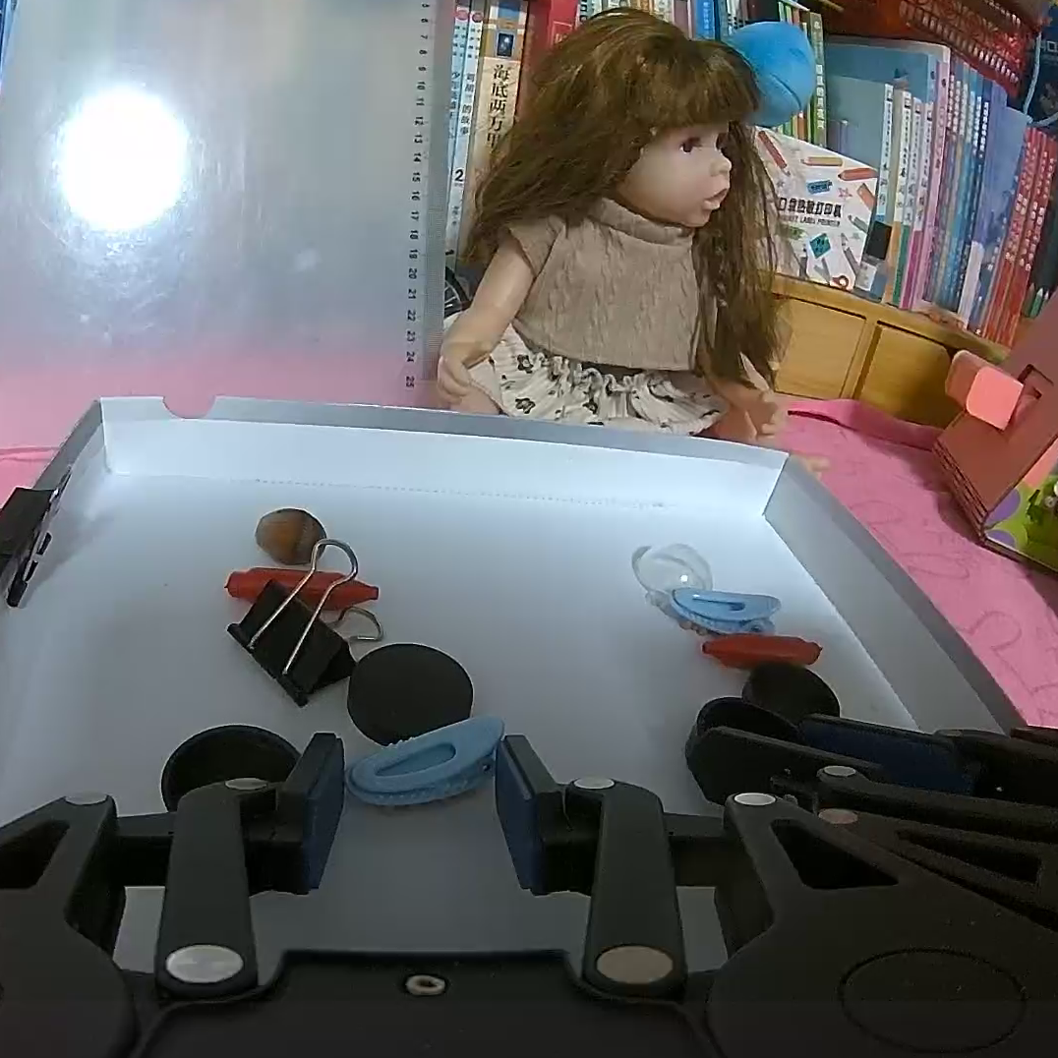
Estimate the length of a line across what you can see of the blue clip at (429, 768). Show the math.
True size ≈ 1.6 cm
Endpoints: (418, 735), (440, 798)
Size in the image = √((440 - 418)² + (798 - 735)²) = 67 px
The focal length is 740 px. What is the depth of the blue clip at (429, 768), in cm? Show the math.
Depth = focal length · true size / size in the image = 740 · 1.6 / 67 = 17.7 cm
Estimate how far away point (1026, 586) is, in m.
0.315
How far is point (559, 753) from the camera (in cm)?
19.0
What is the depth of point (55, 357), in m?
0.286
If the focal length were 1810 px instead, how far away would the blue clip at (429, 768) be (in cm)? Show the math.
Depth = focal length · true size / size in the image = 1810 · 1.6 / 67 = 43.2 cm
